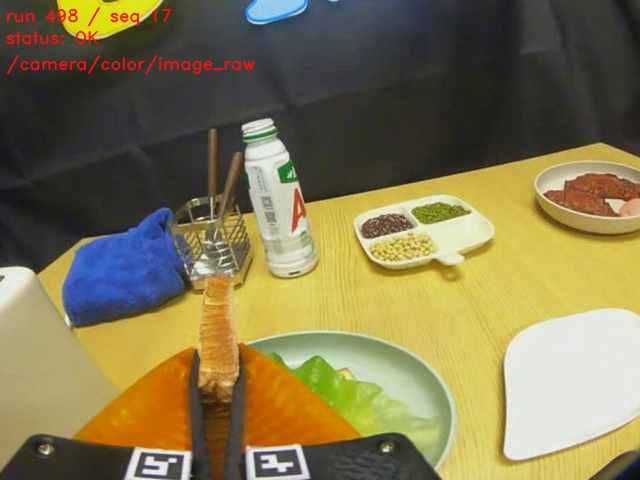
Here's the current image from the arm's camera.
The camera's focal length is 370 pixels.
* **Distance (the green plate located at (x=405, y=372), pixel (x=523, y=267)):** 0.221m
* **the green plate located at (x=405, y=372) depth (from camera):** 0.247m
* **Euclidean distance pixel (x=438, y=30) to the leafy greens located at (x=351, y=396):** 0.651m
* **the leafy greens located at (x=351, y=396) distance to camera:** 0.225m
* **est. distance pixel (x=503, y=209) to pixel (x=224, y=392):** 0.519m
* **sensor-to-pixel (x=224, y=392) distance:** 0.108m
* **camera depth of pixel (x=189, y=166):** 0.671m
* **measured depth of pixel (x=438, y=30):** 0.546m
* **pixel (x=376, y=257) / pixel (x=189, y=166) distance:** 0.436m
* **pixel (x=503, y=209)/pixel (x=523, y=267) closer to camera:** Pixel (x=523, y=267)
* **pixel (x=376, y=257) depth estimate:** 0.435m
